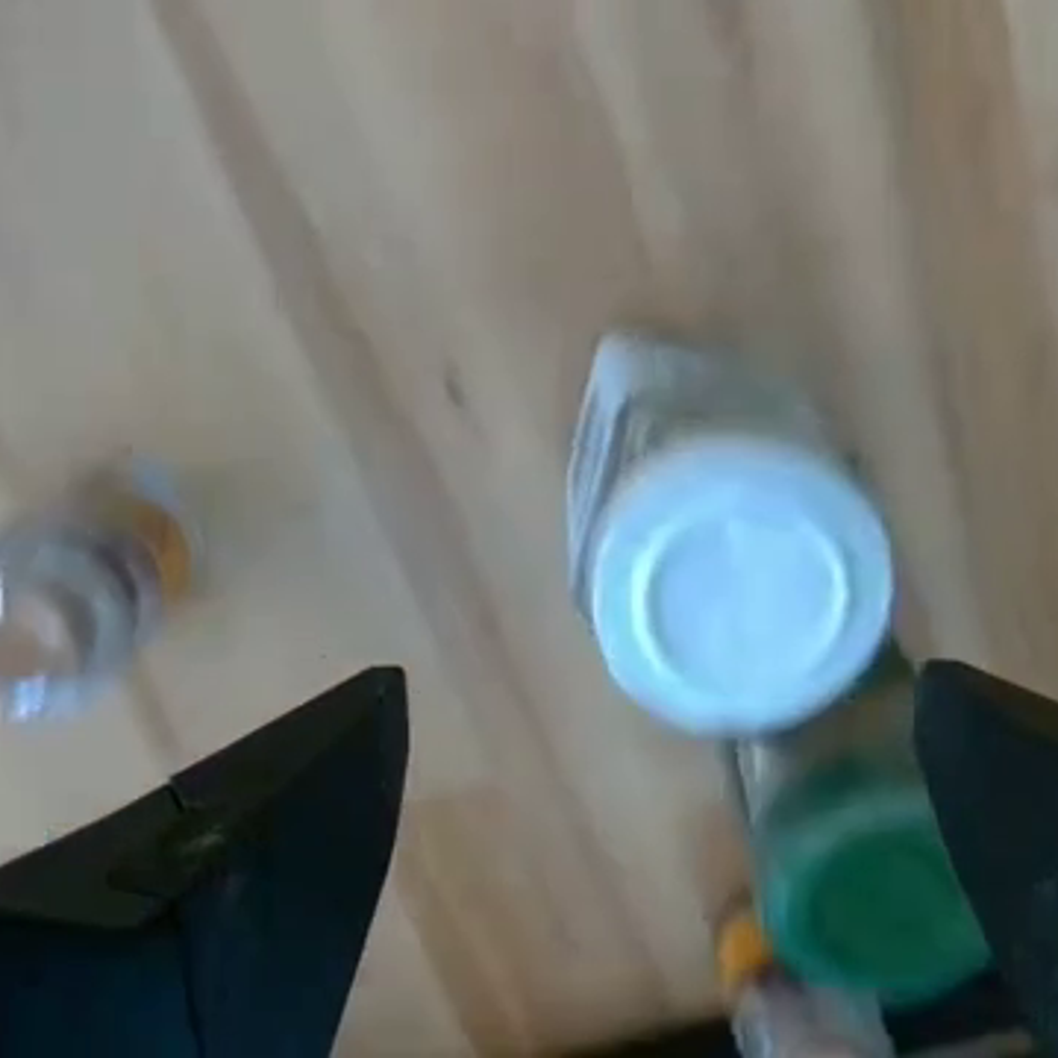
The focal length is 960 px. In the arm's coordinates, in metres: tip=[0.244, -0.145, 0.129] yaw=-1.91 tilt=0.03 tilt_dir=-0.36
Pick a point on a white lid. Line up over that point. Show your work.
White lid: at (742, 577)
Spot straight below the gripper: (635, 583)
Error right in the image ~ 0.015 m
Error up in the image ~ 0.001 m
Image right, in the arm's axes = (cos(yaw), sin(yaw)) = (cos(-1.91), sin(-1.91)) = (-0.333, -0.943)
Image up, in the arm's axes = (-sin(yaw), cos(yaw)) = (0.943, -0.333)
Move = error right * image right + error up * image up = 0.015 * (-0.333, -0.943) + 0.001 * (0.943, -0.333) = (-0.004, -0.014) m
New position = tip + move = (0.244, -0.145) + (-0.004, -0.014) = (0.240, -0.159) m
Distance to move = sqrt((-0.004)**2 + (-0.014)**2) = 0.015 m
Already lined up (within 0.02 m)? 0.015 < 0.02, so yes
